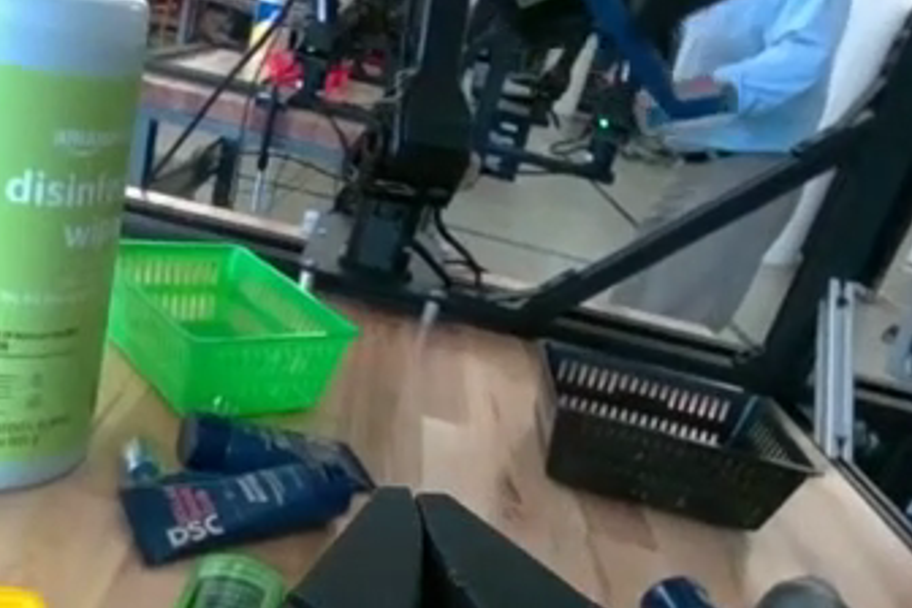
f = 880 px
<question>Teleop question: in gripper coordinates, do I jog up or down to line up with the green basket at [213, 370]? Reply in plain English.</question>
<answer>The gripper should go down.</answer>
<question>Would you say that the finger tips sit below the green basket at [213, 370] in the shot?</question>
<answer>Yes.</answer>
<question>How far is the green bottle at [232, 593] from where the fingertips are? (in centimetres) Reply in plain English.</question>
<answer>I estimate 23.7 centimeters.</answer>
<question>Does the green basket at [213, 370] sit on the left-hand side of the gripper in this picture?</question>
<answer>Yes</answer>
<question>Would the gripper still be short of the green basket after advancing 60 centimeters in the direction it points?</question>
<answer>No</answer>
